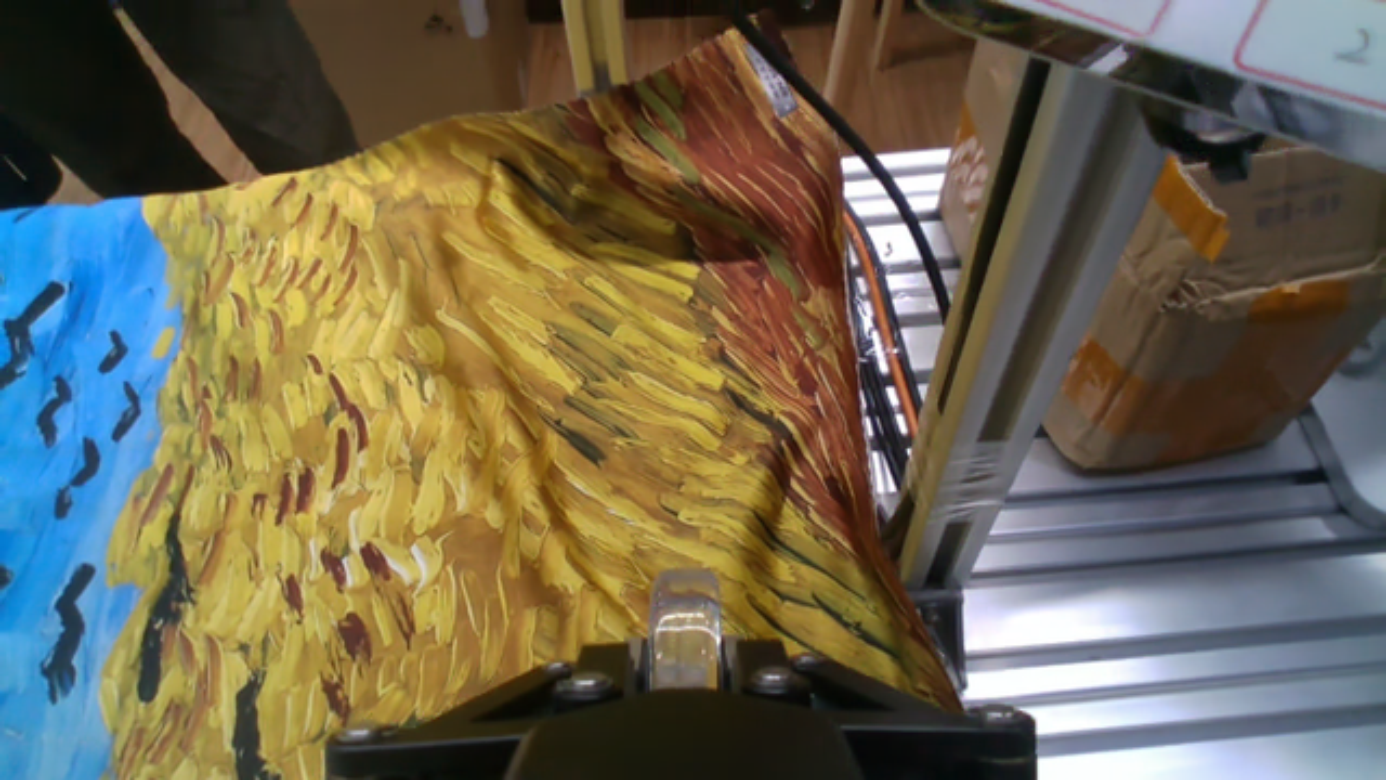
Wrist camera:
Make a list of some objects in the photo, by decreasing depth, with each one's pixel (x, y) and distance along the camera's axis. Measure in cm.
yellow painted cloth: [442, 406]; 54.0 cm
brown cardboard box: [1226, 308]; 40.3 cm

